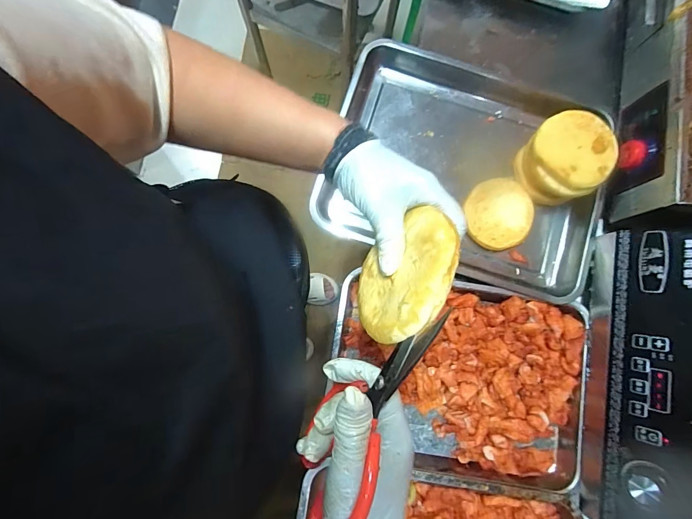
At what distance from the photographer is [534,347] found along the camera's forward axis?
54.6 centimetres

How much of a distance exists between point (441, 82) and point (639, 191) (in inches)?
13.87

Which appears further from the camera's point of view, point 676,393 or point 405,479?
point 676,393

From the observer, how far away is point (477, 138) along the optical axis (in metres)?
0.637

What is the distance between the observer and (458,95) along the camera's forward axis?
2.075ft

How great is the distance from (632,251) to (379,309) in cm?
42.9

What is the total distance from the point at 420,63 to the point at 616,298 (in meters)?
0.477

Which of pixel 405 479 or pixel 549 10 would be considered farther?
pixel 549 10

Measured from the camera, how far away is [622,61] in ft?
2.136

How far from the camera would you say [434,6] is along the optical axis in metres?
0.691

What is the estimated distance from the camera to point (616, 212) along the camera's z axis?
56.8cm

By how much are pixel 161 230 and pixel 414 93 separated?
1.766 ft

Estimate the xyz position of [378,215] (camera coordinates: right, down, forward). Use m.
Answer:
(0.027, -0.036, 0.298)

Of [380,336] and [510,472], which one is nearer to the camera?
[380,336]

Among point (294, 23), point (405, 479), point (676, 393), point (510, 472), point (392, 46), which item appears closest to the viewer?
point (405, 479)

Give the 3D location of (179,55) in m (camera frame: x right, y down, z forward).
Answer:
(-0.136, -0.166, 0.294)

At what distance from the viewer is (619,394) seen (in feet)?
1.573

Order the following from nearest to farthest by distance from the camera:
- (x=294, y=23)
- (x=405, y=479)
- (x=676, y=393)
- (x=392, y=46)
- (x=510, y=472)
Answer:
(x=405, y=479), (x=676, y=393), (x=510, y=472), (x=392, y=46), (x=294, y=23)

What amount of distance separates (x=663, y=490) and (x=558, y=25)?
73.2 centimetres

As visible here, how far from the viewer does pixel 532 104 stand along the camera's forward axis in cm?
63.3

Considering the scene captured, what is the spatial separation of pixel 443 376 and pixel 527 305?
17.1cm

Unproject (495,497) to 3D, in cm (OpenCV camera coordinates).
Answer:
(20.9, 33.2, 50.4)

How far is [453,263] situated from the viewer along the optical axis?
25.3 cm
